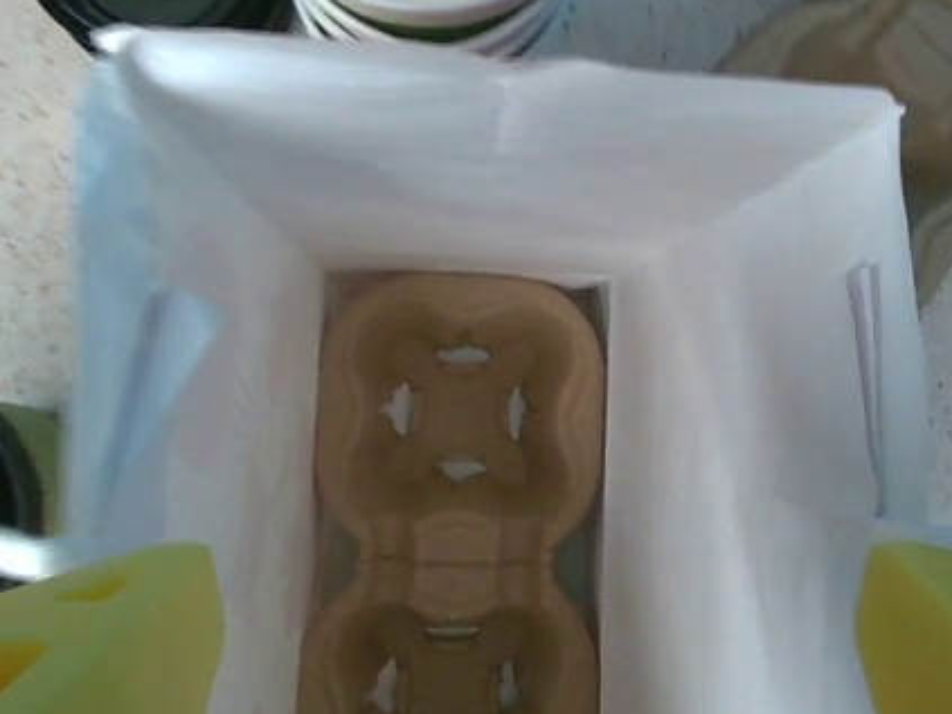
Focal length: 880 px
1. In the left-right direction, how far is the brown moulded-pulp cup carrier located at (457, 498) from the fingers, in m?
Left 0.028 metres.
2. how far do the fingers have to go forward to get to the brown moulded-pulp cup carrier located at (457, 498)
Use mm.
189 millimetres.
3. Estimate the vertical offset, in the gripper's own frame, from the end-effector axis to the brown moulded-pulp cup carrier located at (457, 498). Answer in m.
Down 0.155 metres.
